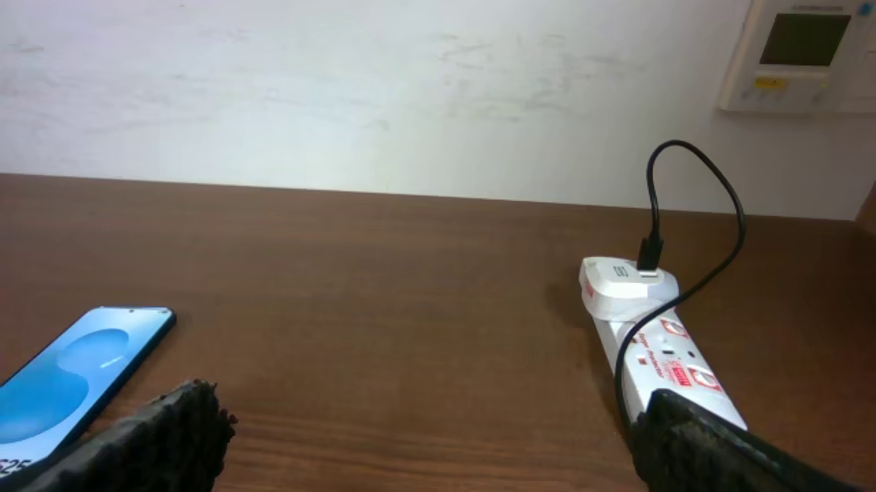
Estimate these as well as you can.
Interpolating halfway from the phone @ (56, 395) toward the white adapter @ (624, 293), is the new point to the left or right of where you started?
Answer: right
Suppose the picture is drawn on a screen starting at its top row. Which shows up first, the phone @ (56, 395) or the white adapter @ (624, 293)?
Answer: the white adapter
From the camera's view, which way should the white adapter @ (624, 293) be slid if it is meant to get closer to the phone @ (56, 395) sideways: right or left?
Answer: left
Tearing strips off a print of this image starting at its bottom, which of the phone @ (56, 395) or the white adapter @ (624, 293) is torn away first?
Answer: the phone
